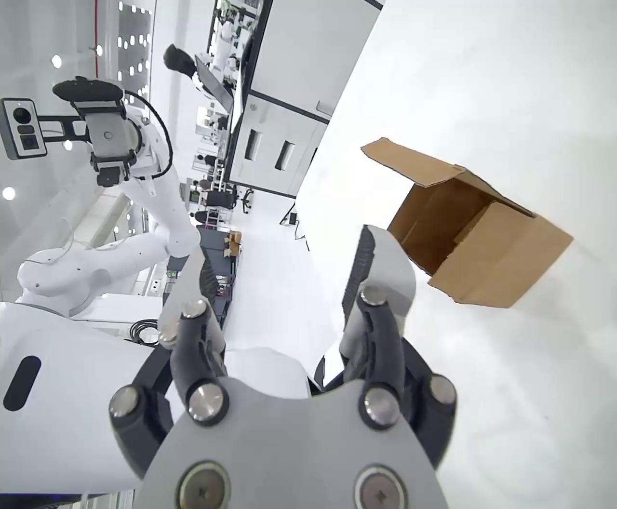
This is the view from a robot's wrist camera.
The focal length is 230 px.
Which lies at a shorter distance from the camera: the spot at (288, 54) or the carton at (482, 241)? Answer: The carton at (482, 241)
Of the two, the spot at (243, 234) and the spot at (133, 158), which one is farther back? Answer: The spot at (243, 234)
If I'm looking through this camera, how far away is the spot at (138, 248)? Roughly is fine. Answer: ~534 millimeters
